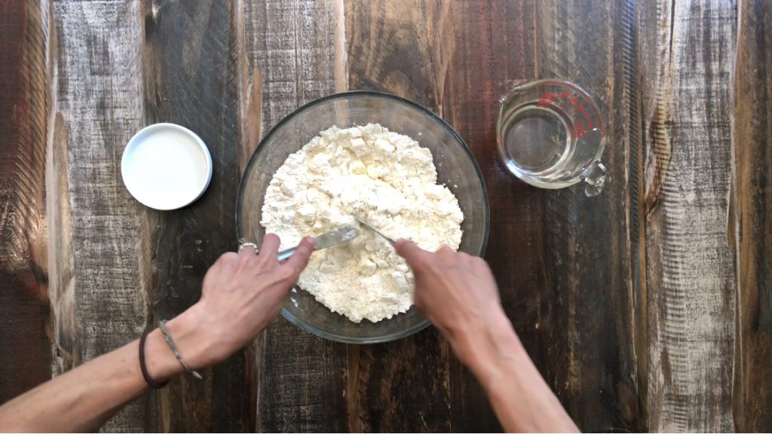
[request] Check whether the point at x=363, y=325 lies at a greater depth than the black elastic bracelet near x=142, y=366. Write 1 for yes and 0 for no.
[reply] 1
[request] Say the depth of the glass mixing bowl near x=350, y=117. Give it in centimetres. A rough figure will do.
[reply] About 50 centimetres
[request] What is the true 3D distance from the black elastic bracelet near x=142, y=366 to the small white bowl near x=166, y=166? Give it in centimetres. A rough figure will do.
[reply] About 21 centimetres
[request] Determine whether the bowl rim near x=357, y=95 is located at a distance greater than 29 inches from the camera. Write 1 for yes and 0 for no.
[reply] 0
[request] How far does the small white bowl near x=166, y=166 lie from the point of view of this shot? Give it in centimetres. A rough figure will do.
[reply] About 52 centimetres
